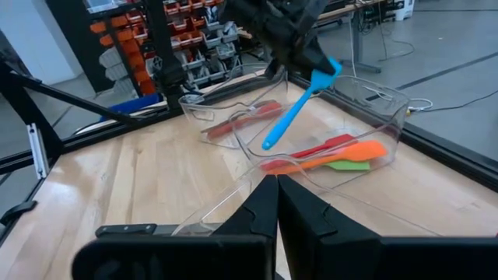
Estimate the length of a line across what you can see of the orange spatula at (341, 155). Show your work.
True span ≈ 19.7 cm
Endpoints: (272, 169), (384, 147)
Span in the image = √((384 − 272)² + (169 − 147)²) = 114 px
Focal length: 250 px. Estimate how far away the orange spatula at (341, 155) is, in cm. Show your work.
Depth = focal length × true span / span in the image = 250 × 19.7 / 114 = 43.2 cm
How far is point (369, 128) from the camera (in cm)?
50.0
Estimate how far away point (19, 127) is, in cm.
305.8
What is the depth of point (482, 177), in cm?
33.7
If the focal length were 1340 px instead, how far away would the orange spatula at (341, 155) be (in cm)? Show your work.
Depth = focal length × true span / span in the image = 1340 × 19.7 / 114 = 231.6 cm
